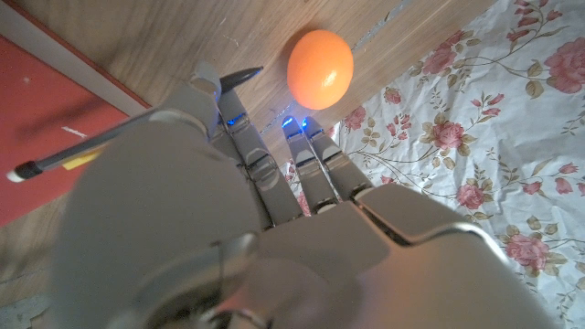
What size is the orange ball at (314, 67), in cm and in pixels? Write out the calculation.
Physical size: about 6.8 cm
Edges: (290, 58), (349, 82)
Size in the image = sqrt((349 - 290)^2 + (82 - 58)^2) = 64 px
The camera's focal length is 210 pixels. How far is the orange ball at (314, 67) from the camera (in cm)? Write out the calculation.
Distance = focal length * physical size / size in the image = 210 * 6.8 / 64 = 22.3 cm
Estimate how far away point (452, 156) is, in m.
0.439
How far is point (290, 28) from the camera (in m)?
0.211
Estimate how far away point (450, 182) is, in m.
0.447
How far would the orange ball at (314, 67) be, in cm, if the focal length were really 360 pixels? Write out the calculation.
Distance = focal length * physical size / size in the image = 360 * 6.8 / 64 = 38.2 cm
